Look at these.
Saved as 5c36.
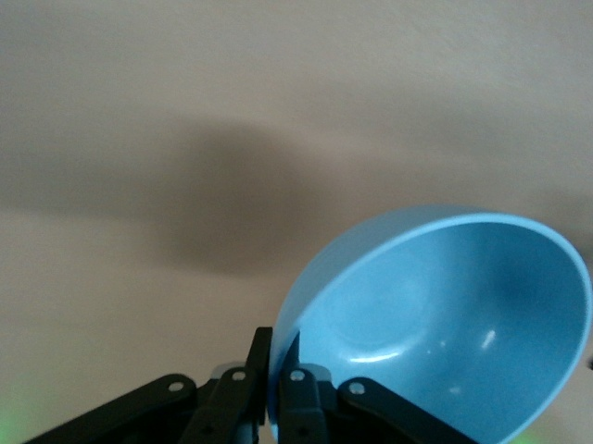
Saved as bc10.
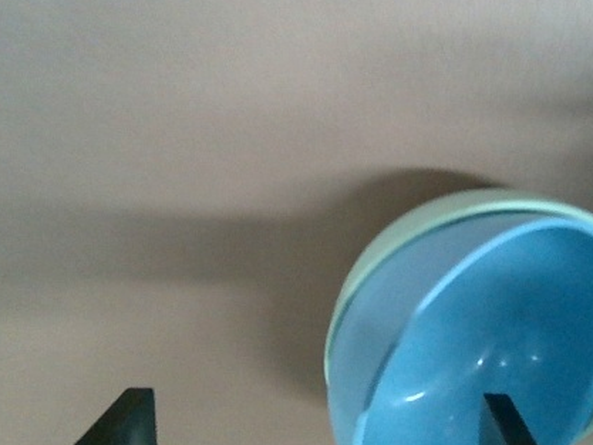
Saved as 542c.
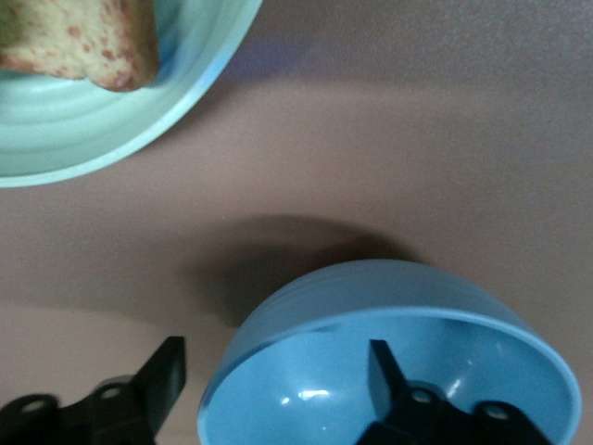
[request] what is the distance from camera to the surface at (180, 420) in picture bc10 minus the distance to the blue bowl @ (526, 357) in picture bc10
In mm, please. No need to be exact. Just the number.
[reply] 53
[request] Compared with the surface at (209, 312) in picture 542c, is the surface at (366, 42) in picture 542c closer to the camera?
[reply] Yes.
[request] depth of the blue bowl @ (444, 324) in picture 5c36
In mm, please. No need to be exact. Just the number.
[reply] 197
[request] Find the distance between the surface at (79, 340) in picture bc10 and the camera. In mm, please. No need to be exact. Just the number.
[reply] 277
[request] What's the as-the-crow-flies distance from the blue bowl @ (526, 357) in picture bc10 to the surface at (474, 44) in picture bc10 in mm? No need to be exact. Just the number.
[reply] 142
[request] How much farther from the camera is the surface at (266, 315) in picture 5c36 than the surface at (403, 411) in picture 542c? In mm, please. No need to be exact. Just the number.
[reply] 263
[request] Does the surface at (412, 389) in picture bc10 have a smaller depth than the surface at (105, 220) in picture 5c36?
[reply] Yes.
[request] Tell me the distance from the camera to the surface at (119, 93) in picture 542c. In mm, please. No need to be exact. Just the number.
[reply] 109
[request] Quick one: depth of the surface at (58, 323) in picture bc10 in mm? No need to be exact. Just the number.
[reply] 272
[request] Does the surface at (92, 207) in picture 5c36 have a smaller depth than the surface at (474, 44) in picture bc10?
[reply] No.
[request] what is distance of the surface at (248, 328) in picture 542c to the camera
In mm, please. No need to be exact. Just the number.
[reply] 118
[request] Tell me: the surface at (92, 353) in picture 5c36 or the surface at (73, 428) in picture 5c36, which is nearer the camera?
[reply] surface at (73, 428) in picture 5c36
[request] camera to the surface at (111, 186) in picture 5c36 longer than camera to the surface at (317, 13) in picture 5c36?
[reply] Yes.
